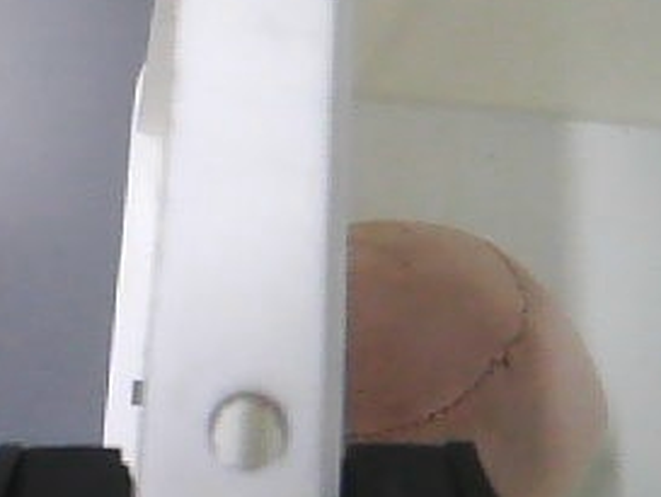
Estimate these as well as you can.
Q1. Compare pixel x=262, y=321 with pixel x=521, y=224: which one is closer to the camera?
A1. Pixel x=262, y=321

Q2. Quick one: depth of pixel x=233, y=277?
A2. 9.7 cm

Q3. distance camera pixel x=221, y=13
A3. 10.5 cm

